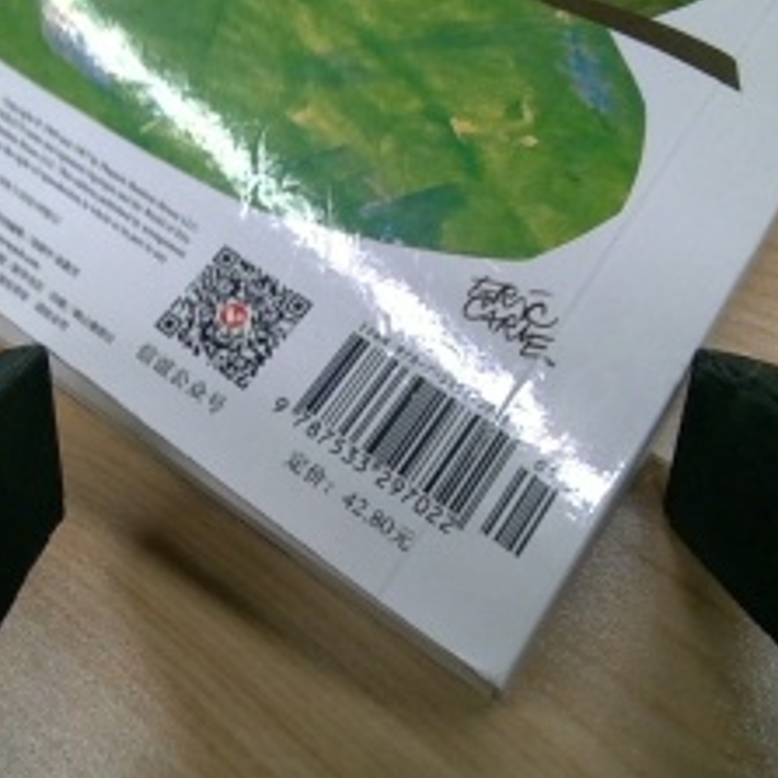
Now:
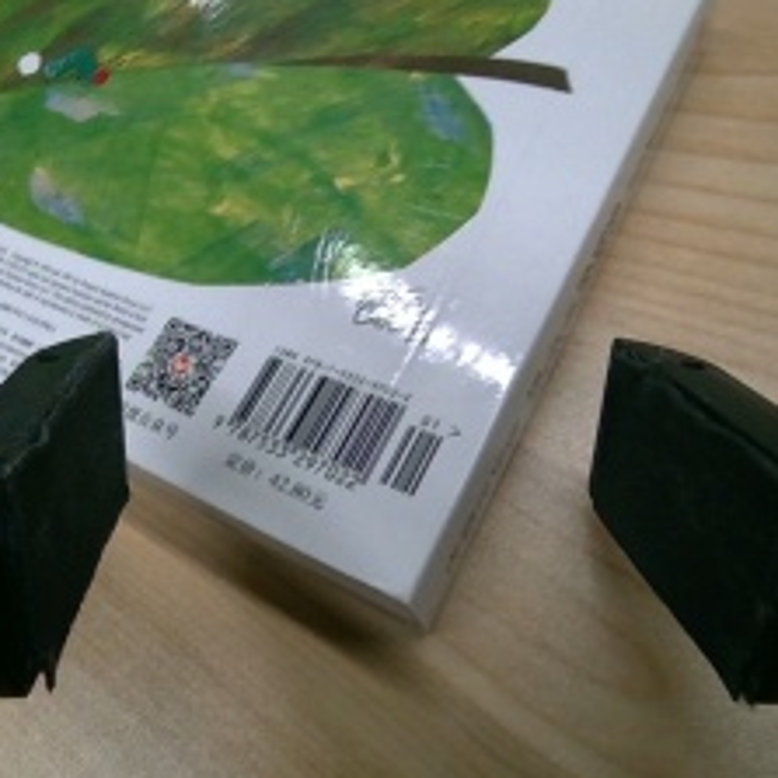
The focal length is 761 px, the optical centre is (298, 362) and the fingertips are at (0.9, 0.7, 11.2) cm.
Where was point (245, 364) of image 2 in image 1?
[321, 336]
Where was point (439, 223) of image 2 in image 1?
[574, 213]
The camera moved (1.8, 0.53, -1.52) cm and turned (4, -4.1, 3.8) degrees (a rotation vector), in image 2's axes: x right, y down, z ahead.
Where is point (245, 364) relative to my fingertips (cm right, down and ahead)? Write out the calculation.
Same point in image 1: (321, 336)
Lens distortion: small
With the camera's turn undone = (321, 336) rotated by (-4, 4.1, -3.8) degrees = (376, 386)
Parallax in x = 376 - 245 = 131 px
Pixels from centre = 376 - 298 = 78 px
Depth = (focal length * move right - pixels from centre * move ahead) / parallax = (761 * 1.8 - 78 * (-1.52)) / 131 = (1369.8 - (-118.56)) / 131 = 1488.36 / 131 = 11.4 cm
Right of the camera = (x - centre x) * depth / focal length = (245 - 298) * 11.4 / 761 = -0.8 cm
Down from the camera = (y - centre y) * depth / focal length = (364 - 362) * 11.4 / 761 = 0.0 cm
Offset = (right, down, depth) - fingertips = (-0.8, 0.0, 11.4) - (0.9, 0.7, 11.2) = (-1.7, -0.7, 0.2) cm
Is that point where the fingertips would close? yes
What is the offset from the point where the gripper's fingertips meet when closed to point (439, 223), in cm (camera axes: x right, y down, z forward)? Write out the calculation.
Same point in image 1: (574, 213)
Lens distortion: small
With the camera's turn undone = (574, 213) rotated by (-4, 4.1, -3.8) degrees = (624, 244)
Parallax in x = 624 - 439 = 185 px
Pixels from centre = 624 - 298 = 326 px
Depth = (focal length * move right - pixels from centre * move ahead) / parallax = (761 * 1.8 - 326 * (-1.52)) / 185 = (1369.8 - (-495.52)) / 185 = 1865.32 / 185 = 10.1 cm
Right of the camera = (x - centre x) * depth / focal length = (439 - 298) * 10.1 / 761 = 1.9 cm
Down from the camera = (y - centre y) * depth / focal length = (223 - 362) * 10.1 / 761 = -1.8 cm
Offset = (right, down, depth) - fingertips = (1.9, -1.8, 10.1) - (0.9, 0.7, 11.2) = (1.0, -2.5, -1.1) cm
Is that point where the fingertips would close? no
